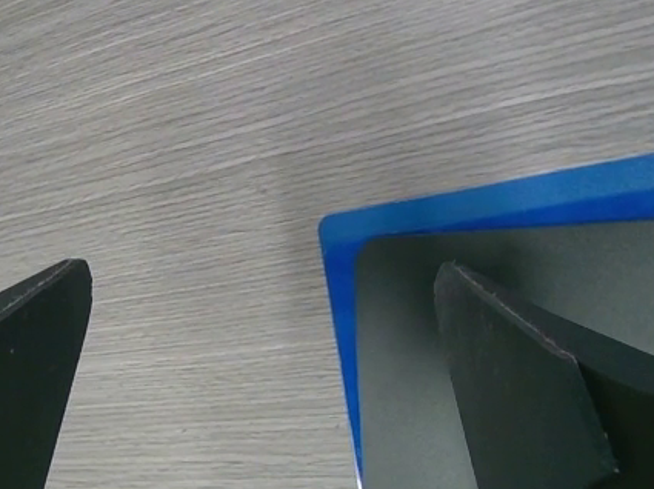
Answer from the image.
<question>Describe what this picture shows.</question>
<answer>Two dark gripper fingers are held apart above a grey wood-grain surface, with a flat dark grey item edged in blue lying under the right finger.</answer>
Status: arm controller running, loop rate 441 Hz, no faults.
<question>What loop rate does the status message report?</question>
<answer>441 Hz</answer>
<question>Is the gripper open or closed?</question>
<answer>The gripper is open, with a wide gap between its two fingers.</answer>
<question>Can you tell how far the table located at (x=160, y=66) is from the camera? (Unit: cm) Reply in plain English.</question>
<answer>Measured from the camera, the table located at (x=160, y=66) is 28.2 cm away.</answer>
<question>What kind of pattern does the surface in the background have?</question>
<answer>Streaky wood grain lines</answer>
